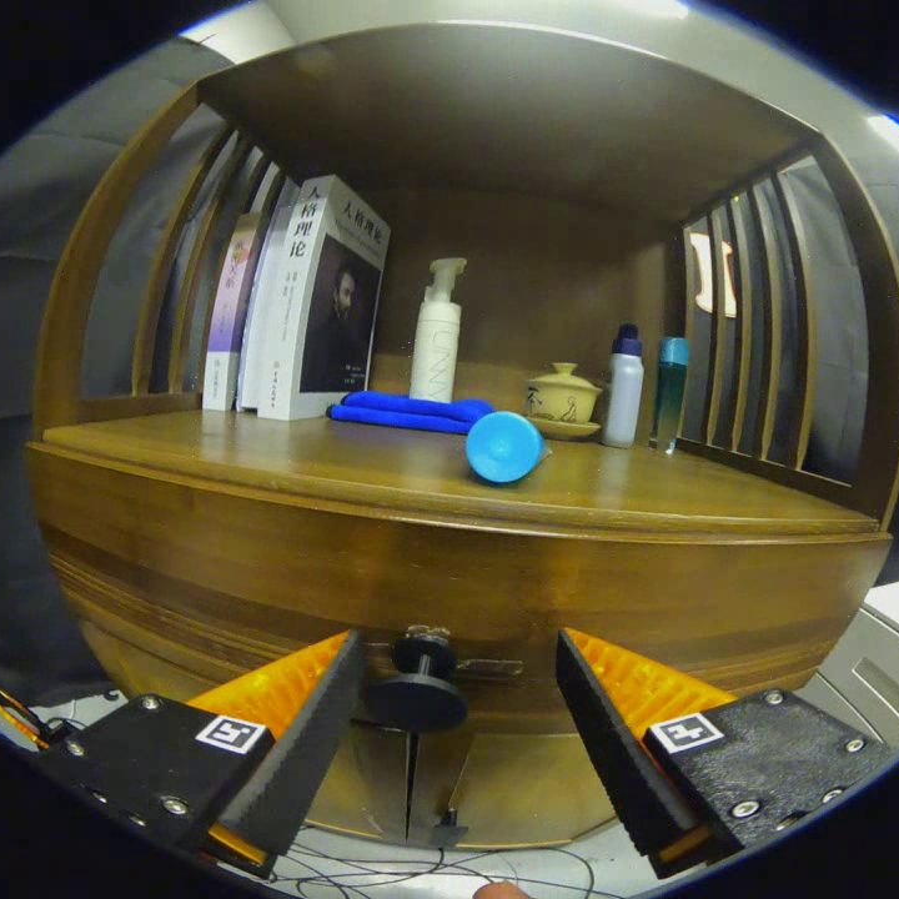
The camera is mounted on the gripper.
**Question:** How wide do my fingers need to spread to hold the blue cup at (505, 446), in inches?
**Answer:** I'd say 1.3 inches.

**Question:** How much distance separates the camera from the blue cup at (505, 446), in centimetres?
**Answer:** About 16.9 centimetres from the camera.

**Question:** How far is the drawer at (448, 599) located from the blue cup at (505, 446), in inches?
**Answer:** The distance is about 2.9 inches.

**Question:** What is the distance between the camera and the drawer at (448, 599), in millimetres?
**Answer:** The camera is 148 millimetres from the drawer at (448, 599).

